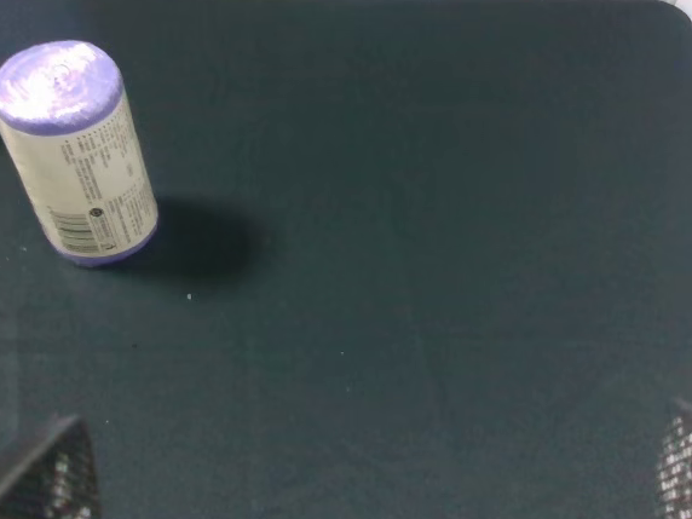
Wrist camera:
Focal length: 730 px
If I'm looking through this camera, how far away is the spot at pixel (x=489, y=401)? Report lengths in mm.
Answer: 407
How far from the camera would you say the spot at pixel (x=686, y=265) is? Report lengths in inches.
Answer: 18.7
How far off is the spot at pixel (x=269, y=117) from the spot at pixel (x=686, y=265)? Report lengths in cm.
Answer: 30.4
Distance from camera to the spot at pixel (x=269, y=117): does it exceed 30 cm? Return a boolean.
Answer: true
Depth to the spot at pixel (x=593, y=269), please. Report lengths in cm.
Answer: 46.9
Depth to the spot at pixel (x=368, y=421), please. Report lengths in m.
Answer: 0.395
